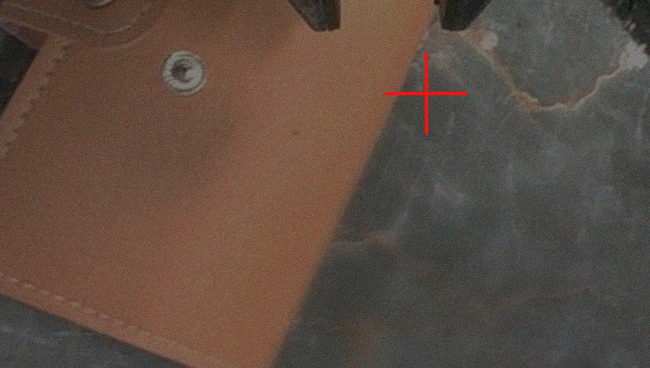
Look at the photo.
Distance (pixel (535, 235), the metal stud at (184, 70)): 13.3 centimetres.
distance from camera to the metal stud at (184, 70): 16.2 centimetres.
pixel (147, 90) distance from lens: 15.9 centimetres.
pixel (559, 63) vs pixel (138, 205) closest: Pixel (138, 205).
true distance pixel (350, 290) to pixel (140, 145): 7.6 centimetres.
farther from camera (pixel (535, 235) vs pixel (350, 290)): Pixel (535, 235).
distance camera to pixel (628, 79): 26.6 centimetres.
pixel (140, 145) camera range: 15.9 centimetres.
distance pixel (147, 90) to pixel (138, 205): 2.3 centimetres.
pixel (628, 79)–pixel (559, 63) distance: 3.7 centimetres.
